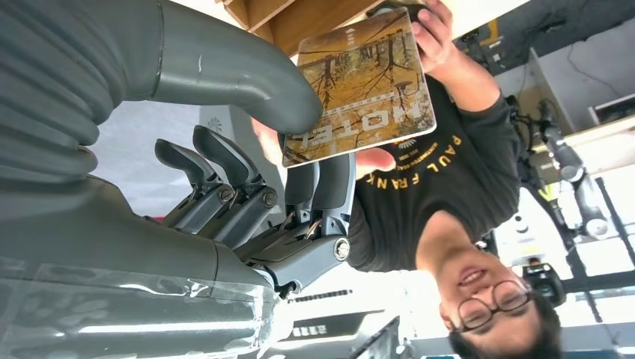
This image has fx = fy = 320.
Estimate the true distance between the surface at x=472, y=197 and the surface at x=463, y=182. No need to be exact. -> 4 centimeters.
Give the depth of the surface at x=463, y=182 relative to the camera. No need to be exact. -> 66 centimeters.
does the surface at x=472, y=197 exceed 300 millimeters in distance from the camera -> Yes.
